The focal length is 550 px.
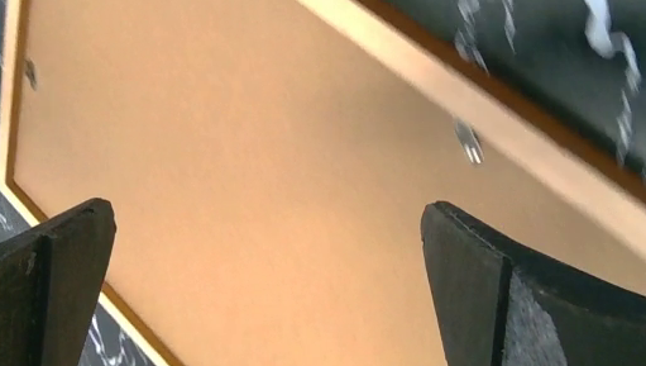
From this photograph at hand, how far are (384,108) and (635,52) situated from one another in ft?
0.334

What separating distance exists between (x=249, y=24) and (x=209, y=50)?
3.4 cm

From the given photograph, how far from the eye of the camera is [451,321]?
12.8 cm

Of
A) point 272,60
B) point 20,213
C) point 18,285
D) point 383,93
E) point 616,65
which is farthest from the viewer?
point 20,213

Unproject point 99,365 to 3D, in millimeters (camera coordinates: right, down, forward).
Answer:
(-221, 179, 540)

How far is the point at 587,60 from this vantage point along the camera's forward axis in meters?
0.205

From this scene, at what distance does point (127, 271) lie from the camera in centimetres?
42.8

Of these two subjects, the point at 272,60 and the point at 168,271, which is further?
the point at 168,271

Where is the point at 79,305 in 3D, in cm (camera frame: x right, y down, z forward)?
(-5.7, 2.8, 12.6)

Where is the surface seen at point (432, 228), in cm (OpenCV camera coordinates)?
(2.8, 1.1, 14.2)

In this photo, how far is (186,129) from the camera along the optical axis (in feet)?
1.086

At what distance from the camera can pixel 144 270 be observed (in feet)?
1.356

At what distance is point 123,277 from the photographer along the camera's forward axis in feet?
1.429

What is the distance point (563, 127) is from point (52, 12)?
1.075 ft

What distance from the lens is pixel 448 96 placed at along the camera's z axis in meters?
0.222

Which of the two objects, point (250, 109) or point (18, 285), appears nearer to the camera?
point (18, 285)

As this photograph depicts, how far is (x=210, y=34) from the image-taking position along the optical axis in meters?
0.293

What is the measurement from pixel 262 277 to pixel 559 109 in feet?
0.663

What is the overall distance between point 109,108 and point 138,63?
5.1 cm

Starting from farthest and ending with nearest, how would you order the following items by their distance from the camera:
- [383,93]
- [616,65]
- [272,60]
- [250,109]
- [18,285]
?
[250,109]
[272,60]
[383,93]
[616,65]
[18,285]

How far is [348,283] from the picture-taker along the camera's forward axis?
1.015ft

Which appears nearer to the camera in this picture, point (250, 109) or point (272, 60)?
point (272, 60)

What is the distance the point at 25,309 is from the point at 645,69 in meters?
0.205
